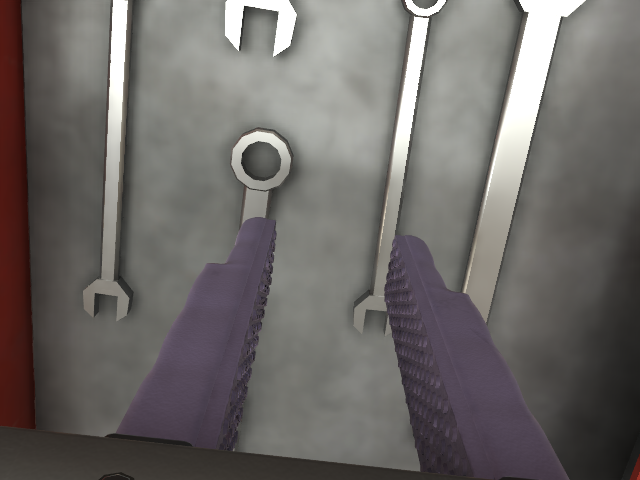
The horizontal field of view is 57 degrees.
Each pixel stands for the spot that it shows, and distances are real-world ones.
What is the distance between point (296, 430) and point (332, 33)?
0.237 meters

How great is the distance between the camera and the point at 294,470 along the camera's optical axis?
0.244ft

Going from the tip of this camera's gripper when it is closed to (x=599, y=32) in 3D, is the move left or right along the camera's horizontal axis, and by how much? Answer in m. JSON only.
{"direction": "right", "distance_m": 0.134}

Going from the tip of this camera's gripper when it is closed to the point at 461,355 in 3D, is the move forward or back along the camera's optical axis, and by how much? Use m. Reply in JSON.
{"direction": "back", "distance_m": 0.080}

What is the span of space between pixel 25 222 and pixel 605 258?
0.323 meters

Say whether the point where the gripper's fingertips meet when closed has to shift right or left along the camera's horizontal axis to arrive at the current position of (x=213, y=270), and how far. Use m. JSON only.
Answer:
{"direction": "left", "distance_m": 0.032}

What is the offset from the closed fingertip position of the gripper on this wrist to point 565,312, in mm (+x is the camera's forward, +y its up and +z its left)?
(134, -35, -138)

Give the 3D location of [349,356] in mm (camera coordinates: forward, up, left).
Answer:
(353, -70, -18)

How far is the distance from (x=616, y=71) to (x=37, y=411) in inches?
15.13

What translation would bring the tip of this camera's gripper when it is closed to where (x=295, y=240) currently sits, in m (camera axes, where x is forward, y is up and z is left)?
(0.121, 0.006, 0.018)

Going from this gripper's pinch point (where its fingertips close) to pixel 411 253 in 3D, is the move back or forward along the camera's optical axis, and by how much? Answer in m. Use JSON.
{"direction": "back", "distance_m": 0.021}

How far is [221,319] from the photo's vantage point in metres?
0.130

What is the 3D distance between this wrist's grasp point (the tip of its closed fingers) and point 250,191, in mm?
116

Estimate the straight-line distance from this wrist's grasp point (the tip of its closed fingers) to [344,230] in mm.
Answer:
119

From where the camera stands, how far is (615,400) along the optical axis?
36.2cm

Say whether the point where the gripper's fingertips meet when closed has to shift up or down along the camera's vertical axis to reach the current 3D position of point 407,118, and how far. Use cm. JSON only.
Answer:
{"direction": "up", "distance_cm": 6.8}

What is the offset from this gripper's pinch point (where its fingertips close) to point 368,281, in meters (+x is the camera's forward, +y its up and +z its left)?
(0.129, -0.017, -0.024)

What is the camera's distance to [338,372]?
35.7 cm

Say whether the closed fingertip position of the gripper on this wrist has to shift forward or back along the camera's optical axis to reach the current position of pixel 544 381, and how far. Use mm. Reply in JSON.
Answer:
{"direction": "forward", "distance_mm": 150}

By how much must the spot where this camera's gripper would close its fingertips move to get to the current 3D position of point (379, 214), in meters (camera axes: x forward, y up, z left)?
(0.115, 0.021, -0.029)
